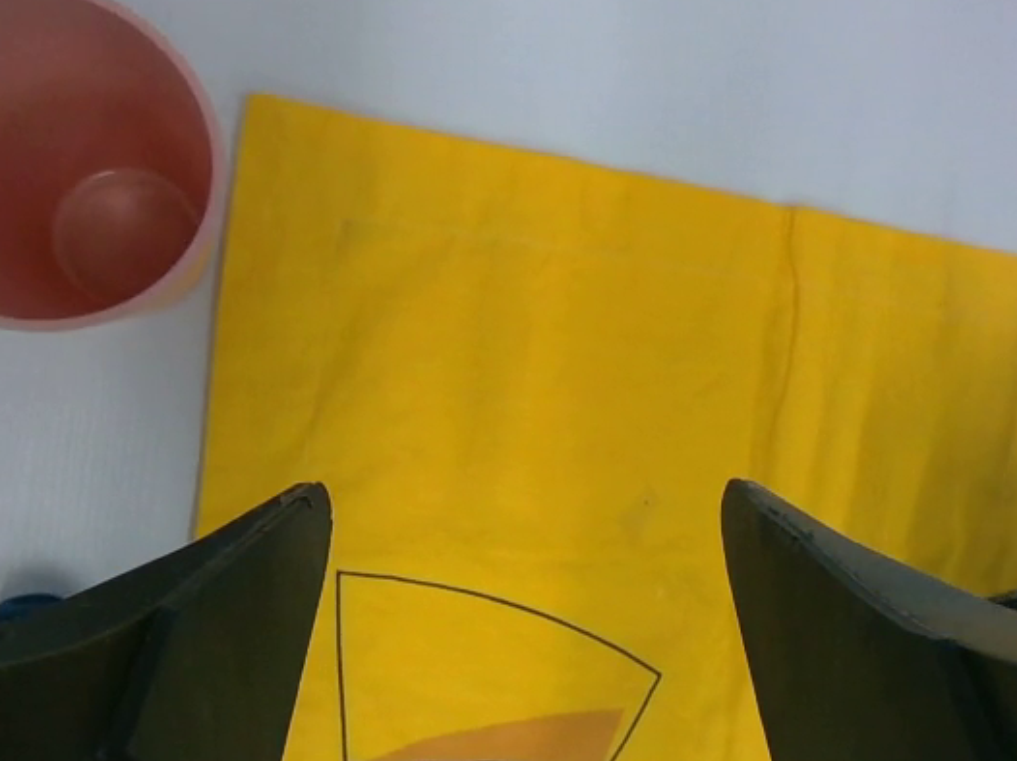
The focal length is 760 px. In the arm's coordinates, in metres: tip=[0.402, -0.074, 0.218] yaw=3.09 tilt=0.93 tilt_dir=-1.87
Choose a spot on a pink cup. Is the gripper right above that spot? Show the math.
Pink cup: pixel (45, 143)
Where the gripper would land: (389, 455)
Error right in the picture ≈ -0.125 m
Error up in the picture ≈ 0.111 m
Picture right, in the arm's axes = (cos(yaw), sin(yaw)) = (cos(3.09), sin(3.09)) = (-0.999, 0.052)
Picture up, in the arm's axes = (-sin(yaw), cos(yaw)) = (-0.052, -0.999)
Move = error right × picture right + error up × picture up = -0.125 × (-0.999, 0.052) + 0.111 × (-0.052, -0.999) = (0.119, -0.117) m
Goal = tip + move = (0.402, -0.074) + (0.119, -0.117) = (0.521, -0.191) m
Distance to move = √(0.119² + (-0.117)²) = 0.167 m
Lined up (within 0.02 m)? 0.167 ≥ 0.02, so no
